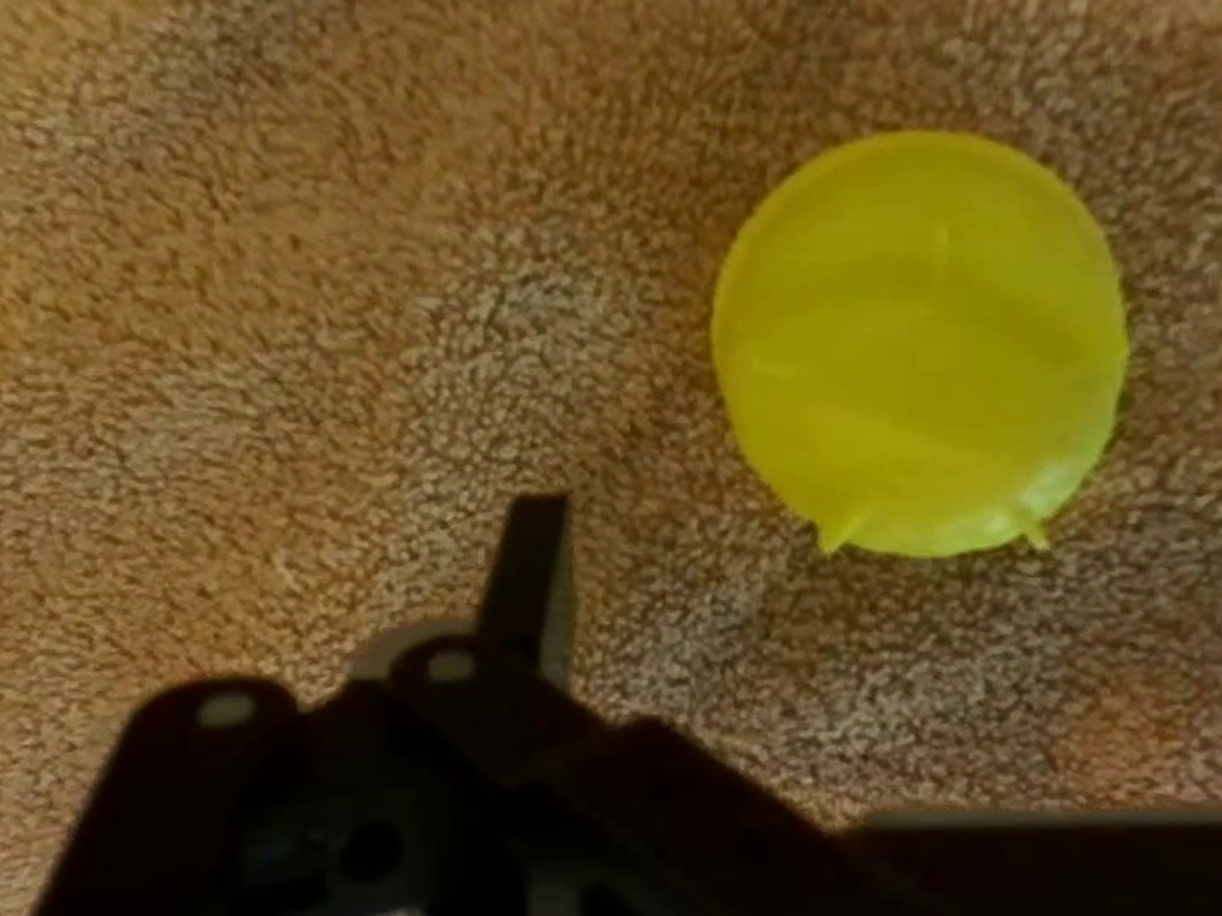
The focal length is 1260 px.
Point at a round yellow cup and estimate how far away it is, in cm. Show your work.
Pixel: (918, 341)
Edge pixels: (920, 131), (920, 559)
Apparent span = 559 - 131 = 428 px
True span ≈ 6.1 cm
Depth = focal length × true span / apparent span = 1260 × 6.1 / 428 = 18.0 cm
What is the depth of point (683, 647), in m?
0.212
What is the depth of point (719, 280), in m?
0.187
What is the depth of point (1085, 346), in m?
0.173
